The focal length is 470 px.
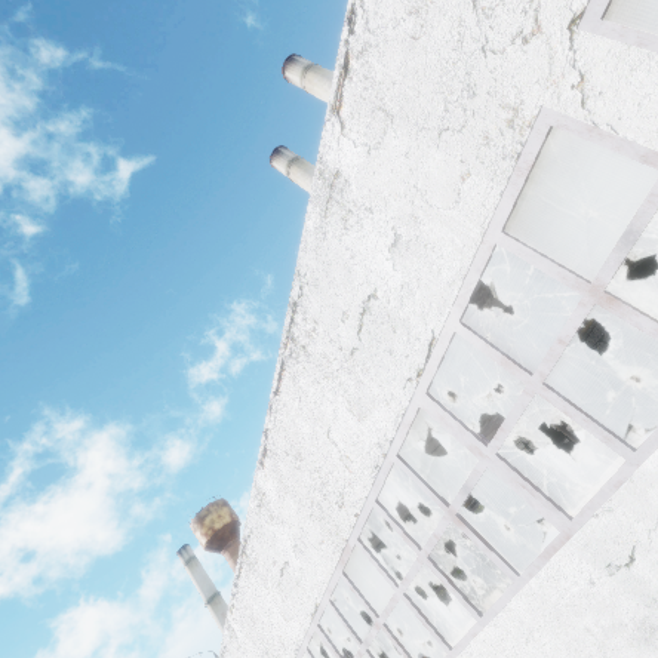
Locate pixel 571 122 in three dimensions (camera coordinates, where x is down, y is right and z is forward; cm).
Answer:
(-190, 223, 409)

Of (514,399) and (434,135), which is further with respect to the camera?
(514,399)

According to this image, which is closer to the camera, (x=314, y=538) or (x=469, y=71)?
(x=469, y=71)

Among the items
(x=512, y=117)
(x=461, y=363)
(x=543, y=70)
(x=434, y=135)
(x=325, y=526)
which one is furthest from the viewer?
(x=461, y=363)

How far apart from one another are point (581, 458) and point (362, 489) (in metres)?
13.7

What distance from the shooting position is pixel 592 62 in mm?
3775

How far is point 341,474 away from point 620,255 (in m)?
6.16

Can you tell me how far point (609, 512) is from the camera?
5081 millimetres

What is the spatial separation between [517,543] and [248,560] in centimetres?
825

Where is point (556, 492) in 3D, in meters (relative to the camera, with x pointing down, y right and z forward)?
(5.71, 8.11, 16.86)

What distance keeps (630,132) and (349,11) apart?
3590 mm

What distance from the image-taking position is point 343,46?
566 cm

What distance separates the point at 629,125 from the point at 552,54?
0.95 m

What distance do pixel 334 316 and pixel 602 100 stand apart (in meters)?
4.66

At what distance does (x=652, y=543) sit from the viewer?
15.9 feet

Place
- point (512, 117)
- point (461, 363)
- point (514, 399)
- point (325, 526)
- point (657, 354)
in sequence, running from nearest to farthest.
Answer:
1. point (512, 117)
2. point (325, 526)
3. point (657, 354)
4. point (461, 363)
5. point (514, 399)

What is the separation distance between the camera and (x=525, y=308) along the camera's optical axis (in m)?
15.9

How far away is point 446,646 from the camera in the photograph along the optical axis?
8122 mm

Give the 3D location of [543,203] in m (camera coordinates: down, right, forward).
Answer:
(-3.07, 5.24, 11.03)

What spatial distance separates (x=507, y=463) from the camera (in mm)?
5978

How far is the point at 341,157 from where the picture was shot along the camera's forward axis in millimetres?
6290

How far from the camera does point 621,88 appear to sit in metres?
3.68
